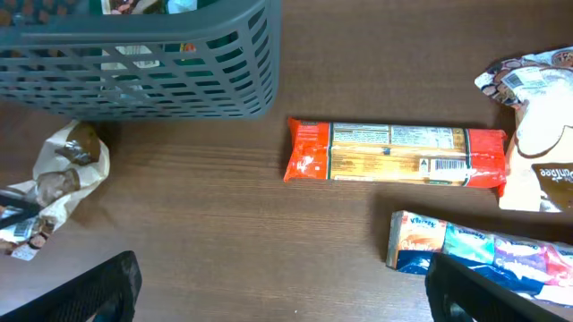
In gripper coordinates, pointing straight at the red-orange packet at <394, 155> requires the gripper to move down.
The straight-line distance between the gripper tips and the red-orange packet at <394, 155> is 33 centimeters.
